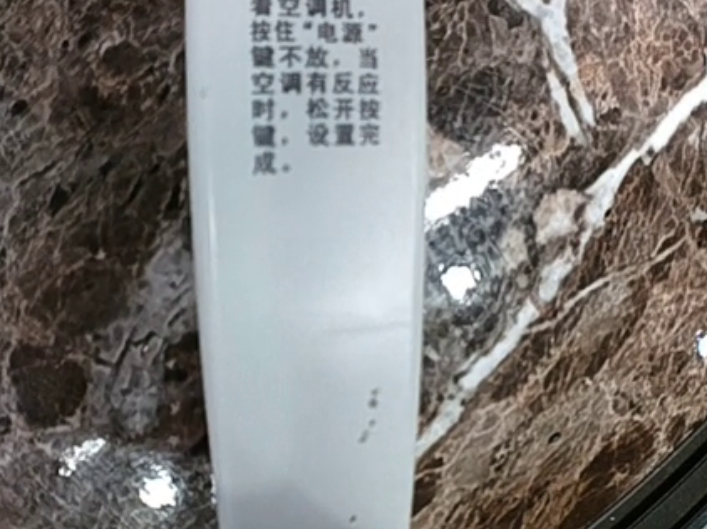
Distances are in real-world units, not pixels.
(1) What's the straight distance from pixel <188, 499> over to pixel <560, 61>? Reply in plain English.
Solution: In the real scene, pixel <188, 499> and pixel <560, 61> are separated by 120 mm, point to point.
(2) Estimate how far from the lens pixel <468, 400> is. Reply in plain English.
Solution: The camera is separated from pixel <468, 400> by 125 mm.
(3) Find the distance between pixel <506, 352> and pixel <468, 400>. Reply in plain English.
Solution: The direct distance between pixel <506, 352> and pixel <468, 400> works out to 14 mm.
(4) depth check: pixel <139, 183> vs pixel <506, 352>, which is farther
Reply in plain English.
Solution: Comparing how far pixel <139, 183> and pixel <506, 352> are from the camera, the farther is pixel <506, 352>.
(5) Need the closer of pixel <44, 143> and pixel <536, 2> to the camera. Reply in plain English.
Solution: Measured from the camera, the closer of pixel <44, 143> and pixel <536, 2> is pixel <44, 143>.
